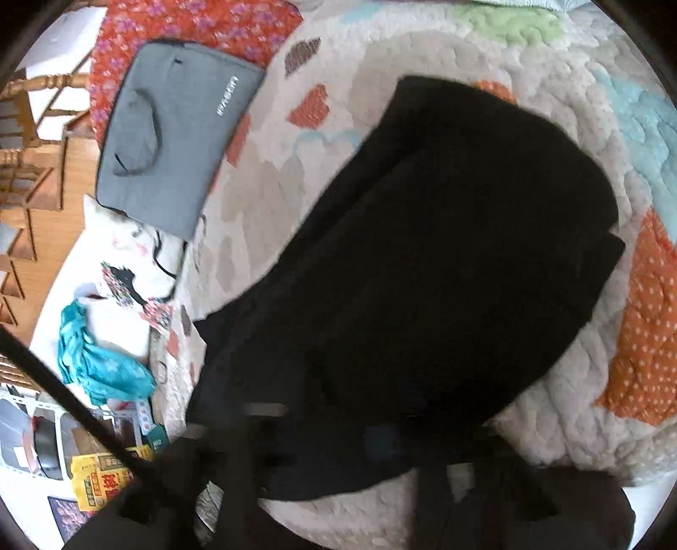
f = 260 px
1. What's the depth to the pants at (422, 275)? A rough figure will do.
110 mm
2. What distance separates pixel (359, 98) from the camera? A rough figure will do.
159 mm
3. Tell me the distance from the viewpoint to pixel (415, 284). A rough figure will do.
112 mm
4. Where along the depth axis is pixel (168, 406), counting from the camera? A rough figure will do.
592 mm
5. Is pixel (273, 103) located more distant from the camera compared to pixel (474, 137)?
yes
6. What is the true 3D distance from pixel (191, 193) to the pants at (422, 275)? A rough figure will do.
465 mm
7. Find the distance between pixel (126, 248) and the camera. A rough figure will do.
468 mm
